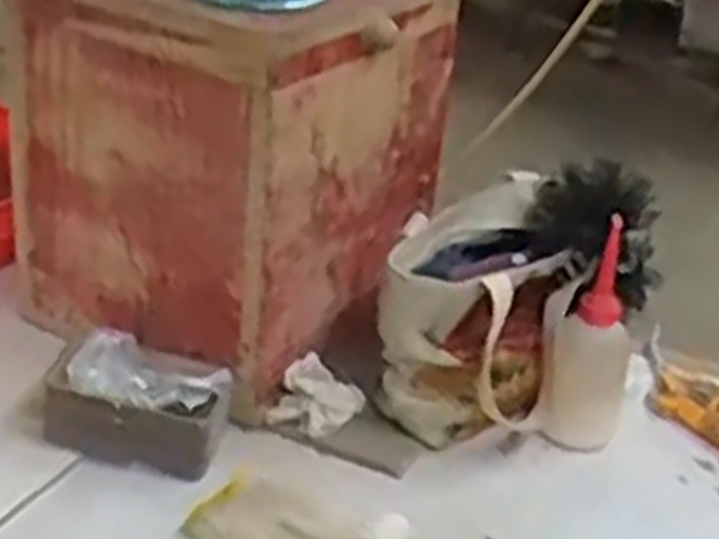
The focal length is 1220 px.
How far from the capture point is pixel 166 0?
0.839 meters

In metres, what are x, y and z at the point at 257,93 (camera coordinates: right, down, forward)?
(-0.066, -0.115, 0.796)

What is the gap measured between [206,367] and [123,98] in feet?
0.665

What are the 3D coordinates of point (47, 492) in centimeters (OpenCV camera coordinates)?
(-21.5, 15.4, 84.1)

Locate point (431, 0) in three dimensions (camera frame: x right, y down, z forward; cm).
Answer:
(5.6, -20.9, 95.6)

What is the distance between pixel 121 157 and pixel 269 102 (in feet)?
0.496

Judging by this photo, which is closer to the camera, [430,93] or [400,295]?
[400,295]

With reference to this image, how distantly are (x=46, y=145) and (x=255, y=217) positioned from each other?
0.205 meters

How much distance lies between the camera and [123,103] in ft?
2.866

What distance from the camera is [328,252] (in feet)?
3.058

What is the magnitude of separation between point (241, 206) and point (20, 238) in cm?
24.4

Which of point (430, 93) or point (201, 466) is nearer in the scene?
point (201, 466)

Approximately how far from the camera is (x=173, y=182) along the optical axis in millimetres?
877

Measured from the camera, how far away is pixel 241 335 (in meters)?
0.887

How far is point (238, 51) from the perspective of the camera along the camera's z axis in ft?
2.605

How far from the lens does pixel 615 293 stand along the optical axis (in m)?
0.915

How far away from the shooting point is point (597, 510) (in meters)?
0.880

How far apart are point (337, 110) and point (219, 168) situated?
94 millimetres

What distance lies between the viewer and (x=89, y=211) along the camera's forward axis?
93.4cm

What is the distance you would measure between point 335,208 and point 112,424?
0.756 ft
